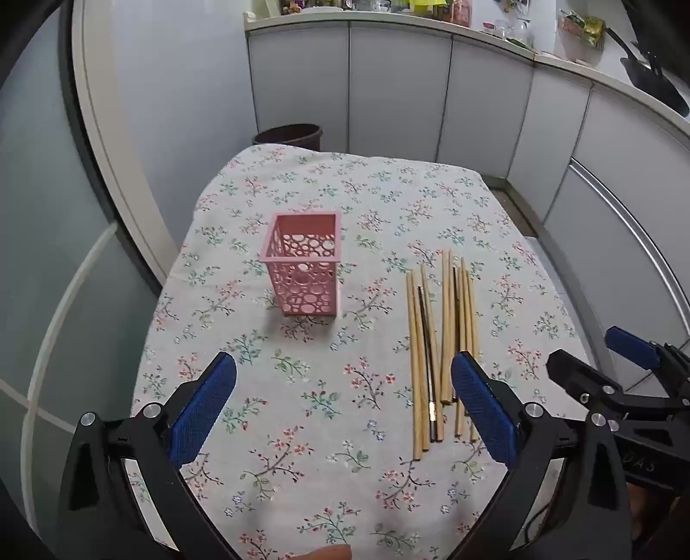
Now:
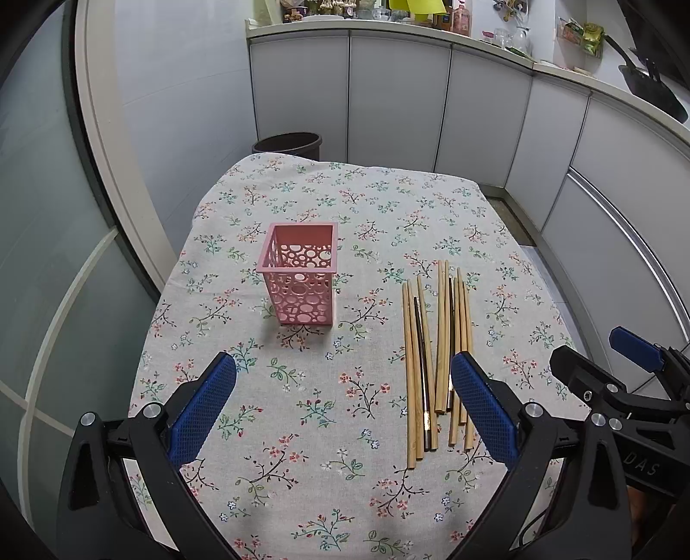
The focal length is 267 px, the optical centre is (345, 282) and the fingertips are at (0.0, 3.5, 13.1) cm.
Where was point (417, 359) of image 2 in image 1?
[422, 349]
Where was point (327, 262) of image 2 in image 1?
[331, 252]
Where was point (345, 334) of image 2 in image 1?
[349, 324]
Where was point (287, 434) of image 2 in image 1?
[292, 426]
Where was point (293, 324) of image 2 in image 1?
[297, 315]
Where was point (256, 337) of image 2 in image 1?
[260, 328]
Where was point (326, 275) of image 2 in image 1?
[330, 264]
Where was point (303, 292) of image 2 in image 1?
[307, 282]
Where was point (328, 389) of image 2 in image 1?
[333, 380]
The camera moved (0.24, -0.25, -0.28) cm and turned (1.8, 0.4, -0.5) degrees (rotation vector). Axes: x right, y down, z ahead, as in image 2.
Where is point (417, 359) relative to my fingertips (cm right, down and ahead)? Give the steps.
Same point in image 1: (422, 349)
Lens distortion: small
Without the rotation = (422, 349) rotated by (-1.8, -0.4, 0.5) degrees = (420, 359)
Parallax in x = 420 − 417 = 3 px, too small to triangulate
Depth ≈ 28.3 cm
Right of the camera ≈ 8.2 cm
Down from the camera ≈ 8.7 cm
From the fingertips = (right, down, depth) − fingertips = (8.2, 8.7, 28.3) − (0.0, 3.5, 13.1) = (8.2, 5.2, 15.2) cm
If I closed now, would that point be between the fingertips? no
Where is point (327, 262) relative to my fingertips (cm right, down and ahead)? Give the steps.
Same point in image 1: (331, 252)
Lens distortion: small
Without the rotation = (331, 252) rotated by (-1.8, -0.4, 0.5) degrees = (329, 260)
Parallax in x = 329 − 327 = 2 px, too small to triangulate
Depth ≈ 32.8 cm
Right of the camera = (x − centre x) × depth ÷ focal length = (327 − 345) × 32.8 ÷ 267 = -2.2 cm
Down from the camera = (y − centre y) × depth ÷ focal length = (262 − 282) × 32.8 ÷ 267 = -2.5 cm
From the fingertips = (right, down, depth) − fingertips = (-2.2, -2.5, 32.8) − (0.0, 3.5, 13.1) = (-2.2, -6.0, 19.7) cm
If I closed now, would that point be between the fingertips? no
